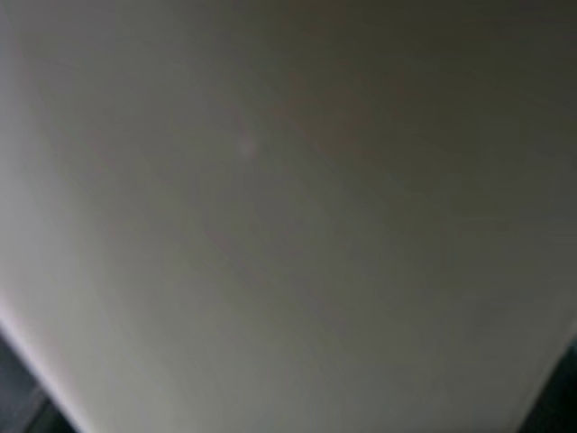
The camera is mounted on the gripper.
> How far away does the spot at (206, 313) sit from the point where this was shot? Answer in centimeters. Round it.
8
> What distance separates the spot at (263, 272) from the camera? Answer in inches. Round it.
3
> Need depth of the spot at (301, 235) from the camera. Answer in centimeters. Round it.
6
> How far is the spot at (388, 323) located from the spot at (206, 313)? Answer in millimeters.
38
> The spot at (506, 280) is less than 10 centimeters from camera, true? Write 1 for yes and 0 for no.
1
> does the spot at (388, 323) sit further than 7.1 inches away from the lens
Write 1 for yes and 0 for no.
0
